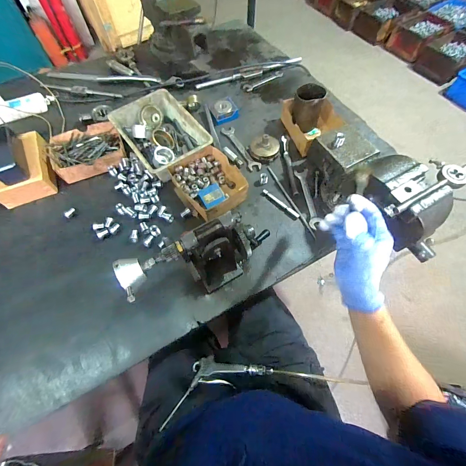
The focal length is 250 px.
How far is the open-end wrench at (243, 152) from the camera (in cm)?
68.4
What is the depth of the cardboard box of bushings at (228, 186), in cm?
60.4
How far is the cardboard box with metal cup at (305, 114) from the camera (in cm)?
67.0
